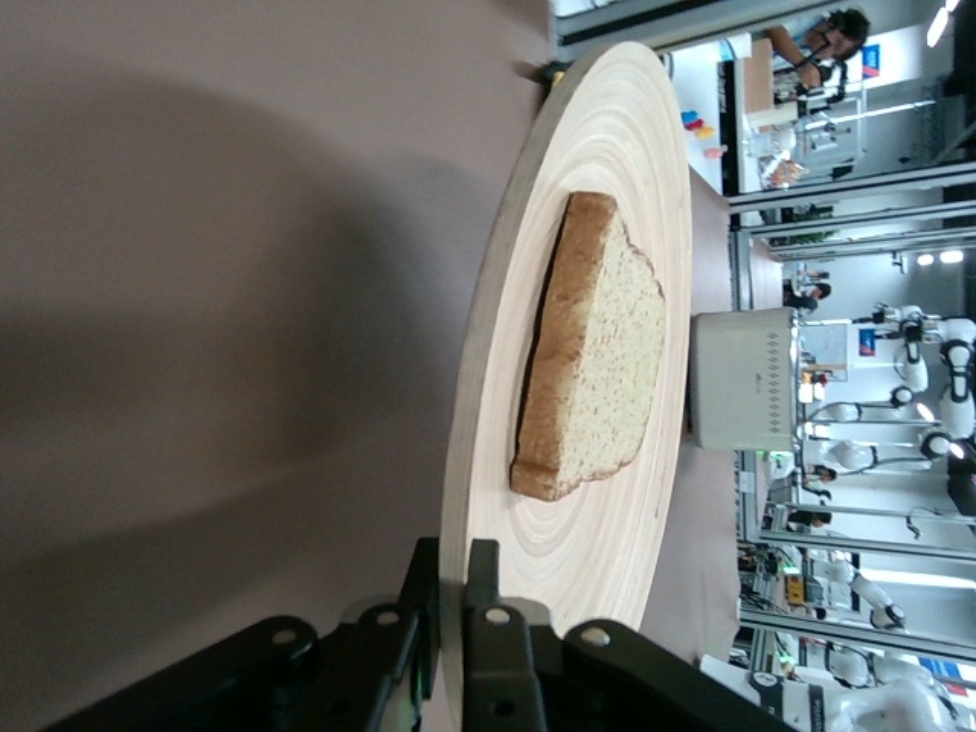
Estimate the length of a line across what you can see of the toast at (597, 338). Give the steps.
Real size ~ 10.8 cm
Edge pixels: (567, 495), (621, 221)
Size in pixels = sqrt((621 - 567)**2 + (495 - 221)**2) = 279 px
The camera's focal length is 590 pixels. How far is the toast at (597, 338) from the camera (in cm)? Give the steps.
Distance from the camera = focal length * real size / size in pixels = 590 * 10.8 / 279 = 22.8 cm
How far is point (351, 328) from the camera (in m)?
0.295
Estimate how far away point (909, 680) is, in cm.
100.9
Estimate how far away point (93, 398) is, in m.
0.188
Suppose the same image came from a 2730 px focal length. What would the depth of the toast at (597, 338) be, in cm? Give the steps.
Distance from the camera = focal length * real size / size in pixels = 2730 * 10.8 / 279 = 105.7 cm
